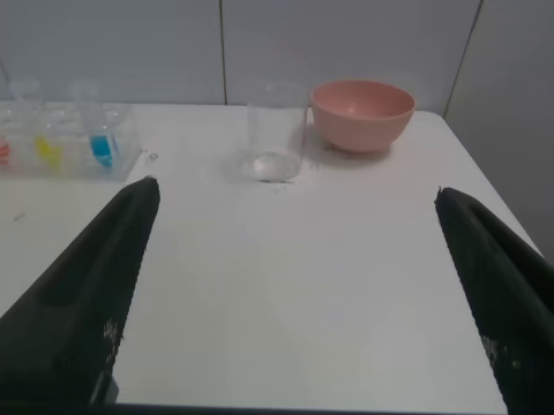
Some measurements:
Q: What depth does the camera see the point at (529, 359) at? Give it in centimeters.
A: 7.8 cm
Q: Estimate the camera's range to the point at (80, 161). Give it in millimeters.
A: 488 mm
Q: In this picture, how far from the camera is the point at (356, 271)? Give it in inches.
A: 14.7 in
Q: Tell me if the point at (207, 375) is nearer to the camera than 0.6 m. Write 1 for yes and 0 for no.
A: 1
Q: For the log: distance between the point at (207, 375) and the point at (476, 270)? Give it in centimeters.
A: 24.1 cm
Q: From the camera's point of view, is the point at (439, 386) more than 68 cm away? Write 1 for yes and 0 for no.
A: 0
